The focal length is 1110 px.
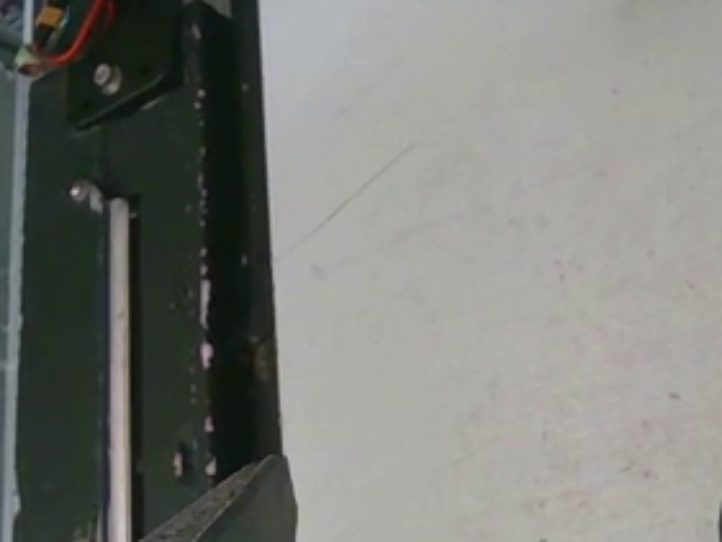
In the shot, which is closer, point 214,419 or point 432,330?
point 432,330

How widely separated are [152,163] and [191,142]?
0.024 meters

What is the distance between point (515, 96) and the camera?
15.97 inches

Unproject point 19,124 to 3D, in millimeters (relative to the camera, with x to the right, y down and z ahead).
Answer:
(-171, -73, 600)

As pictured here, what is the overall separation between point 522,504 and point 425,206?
121 mm

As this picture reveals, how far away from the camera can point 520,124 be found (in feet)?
1.311

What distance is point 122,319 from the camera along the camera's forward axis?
501mm

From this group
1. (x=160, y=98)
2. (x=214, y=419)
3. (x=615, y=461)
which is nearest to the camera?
(x=615, y=461)

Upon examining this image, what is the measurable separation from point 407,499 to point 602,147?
13.8 cm

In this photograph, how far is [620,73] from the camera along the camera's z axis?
0.379 m

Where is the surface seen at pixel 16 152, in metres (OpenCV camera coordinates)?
(-0.170, -0.058, 0.591)

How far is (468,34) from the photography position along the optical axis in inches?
16.87

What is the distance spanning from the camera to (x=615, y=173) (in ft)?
1.208

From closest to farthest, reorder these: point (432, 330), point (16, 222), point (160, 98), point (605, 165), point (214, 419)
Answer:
point (605, 165)
point (432, 330)
point (214, 419)
point (160, 98)
point (16, 222)

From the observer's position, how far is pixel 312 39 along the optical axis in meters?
0.484

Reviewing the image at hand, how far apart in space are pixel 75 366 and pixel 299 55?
0.553ft

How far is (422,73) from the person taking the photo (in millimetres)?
438

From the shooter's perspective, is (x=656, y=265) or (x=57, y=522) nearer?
(x=656, y=265)

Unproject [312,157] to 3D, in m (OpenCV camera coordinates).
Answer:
(-0.018, -0.045, 0.463)

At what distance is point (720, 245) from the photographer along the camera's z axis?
1.102 ft

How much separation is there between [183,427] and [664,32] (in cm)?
24.2

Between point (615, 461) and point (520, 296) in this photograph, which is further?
point (520, 296)

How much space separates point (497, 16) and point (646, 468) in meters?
0.185
